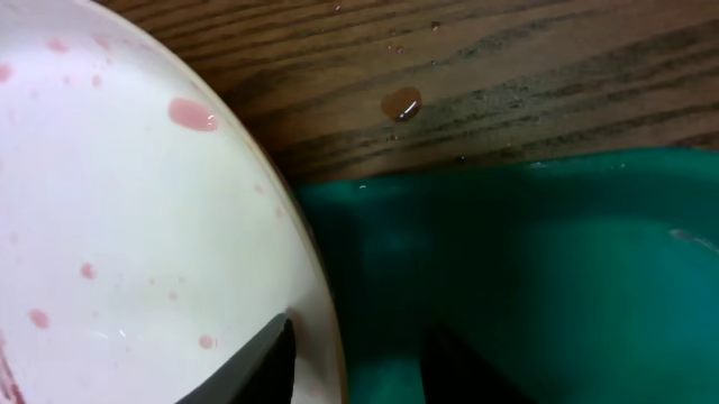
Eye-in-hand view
the droplet at pixel (403, 103) depth from viewpoint: 10.3 cm
estimated depth of the tray at pixel (539, 258): 9.1 cm
depth at the spot at pixel (540, 279): 9.1 cm
measured depth of the spot at pixel (73, 111): 10.3 cm
est. distance the tray at pixel (539, 258) to the droplet at pixel (403, 103): 5.4 cm
